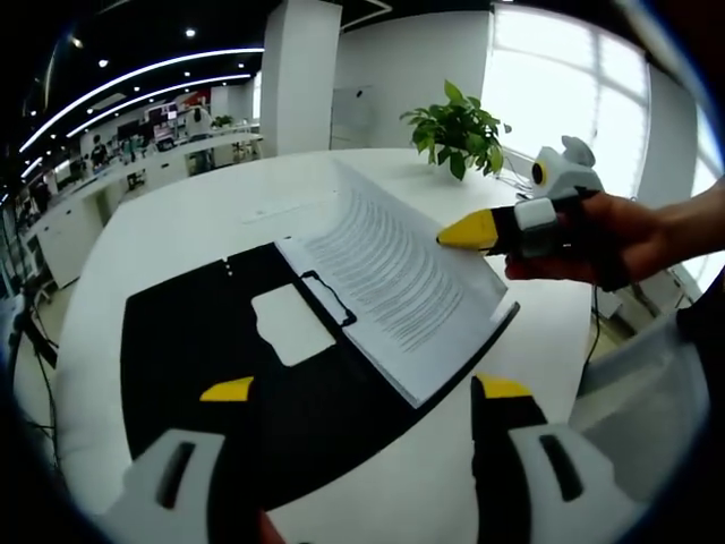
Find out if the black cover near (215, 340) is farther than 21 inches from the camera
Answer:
nope
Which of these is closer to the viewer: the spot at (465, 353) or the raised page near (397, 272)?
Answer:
spot at (465, 353)
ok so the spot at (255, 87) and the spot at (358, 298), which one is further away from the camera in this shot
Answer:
spot at (255, 87)
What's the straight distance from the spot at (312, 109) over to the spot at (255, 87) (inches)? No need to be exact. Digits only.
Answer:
194
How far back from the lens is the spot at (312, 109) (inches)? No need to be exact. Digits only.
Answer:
92
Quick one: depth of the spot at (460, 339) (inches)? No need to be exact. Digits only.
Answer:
9
